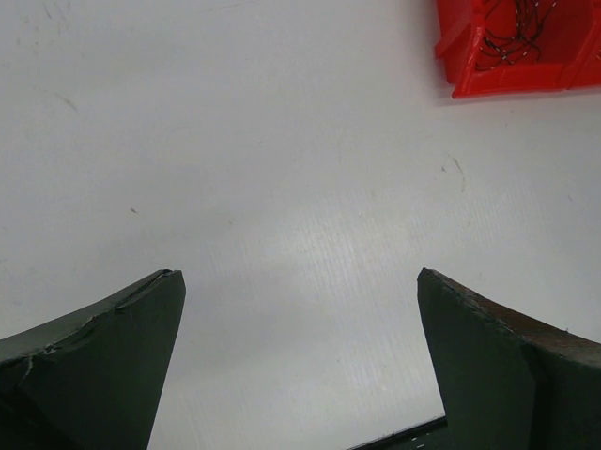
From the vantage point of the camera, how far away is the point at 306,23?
0.408 metres

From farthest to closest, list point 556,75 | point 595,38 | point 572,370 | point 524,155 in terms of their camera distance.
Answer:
point 524,155 > point 556,75 > point 595,38 > point 572,370

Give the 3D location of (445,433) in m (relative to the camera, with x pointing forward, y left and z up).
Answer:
(0.389, -0.140, -0.202)

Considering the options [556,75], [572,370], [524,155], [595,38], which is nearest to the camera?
[572,370]

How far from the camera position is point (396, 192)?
1.326ft

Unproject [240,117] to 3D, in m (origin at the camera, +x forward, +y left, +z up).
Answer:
(0.395, 0.058, 0.103)

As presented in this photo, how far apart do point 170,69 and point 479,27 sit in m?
0.280

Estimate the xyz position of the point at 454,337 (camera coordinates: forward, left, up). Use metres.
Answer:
(0.112, -0.043, -0.031)

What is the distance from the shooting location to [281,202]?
1.287 feet

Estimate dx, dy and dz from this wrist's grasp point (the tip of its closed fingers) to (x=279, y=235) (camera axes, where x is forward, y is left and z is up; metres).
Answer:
(0.241, 0.020, 0.010)

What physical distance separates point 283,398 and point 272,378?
2.2 cm

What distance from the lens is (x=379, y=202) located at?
0.402m

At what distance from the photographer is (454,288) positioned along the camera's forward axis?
0.389ft

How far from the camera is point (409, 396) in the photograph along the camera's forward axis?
390 millimetres

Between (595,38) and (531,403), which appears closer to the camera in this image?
(531,403)

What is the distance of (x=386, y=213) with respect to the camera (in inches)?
15.81

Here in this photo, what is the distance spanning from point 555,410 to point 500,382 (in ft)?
0.063

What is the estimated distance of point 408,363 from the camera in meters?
0.392

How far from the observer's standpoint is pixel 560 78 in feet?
1.271

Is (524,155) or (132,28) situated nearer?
(132,28)

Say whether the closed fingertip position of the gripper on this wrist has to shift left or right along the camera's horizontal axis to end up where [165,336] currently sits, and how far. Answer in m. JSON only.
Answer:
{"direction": "left", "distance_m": 0.043}

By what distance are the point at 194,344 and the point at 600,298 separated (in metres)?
0.413

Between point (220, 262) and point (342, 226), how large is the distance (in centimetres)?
12.1

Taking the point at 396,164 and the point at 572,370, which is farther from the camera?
the point at 396,164

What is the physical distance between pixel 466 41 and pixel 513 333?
1.129 feet

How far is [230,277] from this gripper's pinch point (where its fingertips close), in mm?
244

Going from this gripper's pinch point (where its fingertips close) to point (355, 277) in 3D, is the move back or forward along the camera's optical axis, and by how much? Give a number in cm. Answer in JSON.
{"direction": "forward", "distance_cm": 24.5}
